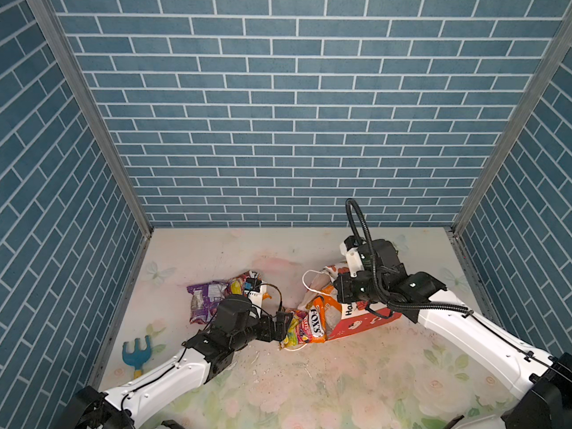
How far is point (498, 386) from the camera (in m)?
0.878
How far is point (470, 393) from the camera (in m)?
0.861
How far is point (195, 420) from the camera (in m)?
0.817
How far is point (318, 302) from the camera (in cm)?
96.5
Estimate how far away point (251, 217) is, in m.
1.258
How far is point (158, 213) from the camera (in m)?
1.247
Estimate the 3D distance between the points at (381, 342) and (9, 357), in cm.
88.2
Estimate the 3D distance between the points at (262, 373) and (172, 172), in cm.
71.6
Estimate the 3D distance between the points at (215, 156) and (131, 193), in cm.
33.8
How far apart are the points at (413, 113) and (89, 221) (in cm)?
97.7
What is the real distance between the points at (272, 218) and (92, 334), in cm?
70.3
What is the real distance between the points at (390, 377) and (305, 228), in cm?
61.6
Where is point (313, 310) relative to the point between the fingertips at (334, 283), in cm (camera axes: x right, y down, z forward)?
-4.7, 8.8, 11.8
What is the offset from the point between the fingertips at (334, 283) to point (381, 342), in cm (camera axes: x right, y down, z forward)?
15.3, 18.2, 12.7
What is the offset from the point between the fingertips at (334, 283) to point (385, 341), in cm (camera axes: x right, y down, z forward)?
16.7, 17.9, 13.1
